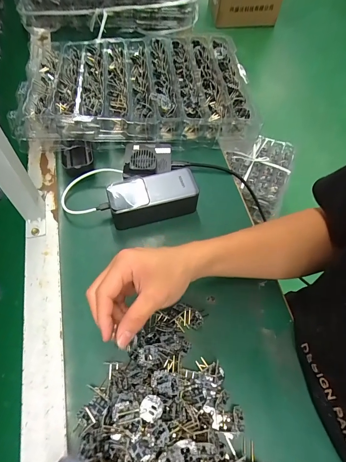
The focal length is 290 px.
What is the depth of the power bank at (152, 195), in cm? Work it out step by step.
Edges: (109, 209), (198, 187)
True size ≈ 13.8 cm
Size in pixels = √((198 - 109)² + (209 - 187)²) = 92 px
Depth = focal length × true size / size in pixels = 290 × 13.8 / 92 = 43.5 cm
